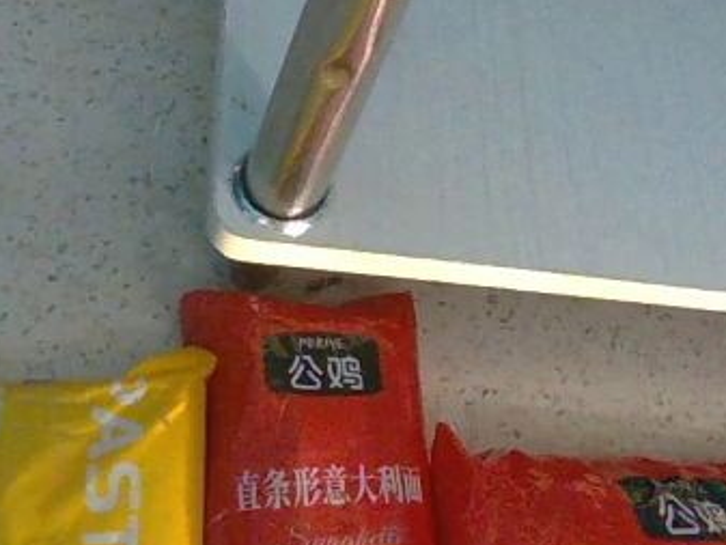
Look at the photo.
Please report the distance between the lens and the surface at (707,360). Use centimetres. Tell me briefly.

Approximately 35.8 cm.

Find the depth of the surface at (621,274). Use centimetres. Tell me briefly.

Maybe 28.1 cm.

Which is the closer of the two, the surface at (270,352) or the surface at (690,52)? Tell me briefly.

Closer: the surface at (270,352)

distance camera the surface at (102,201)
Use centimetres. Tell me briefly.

Estimated at 30.4 cm.

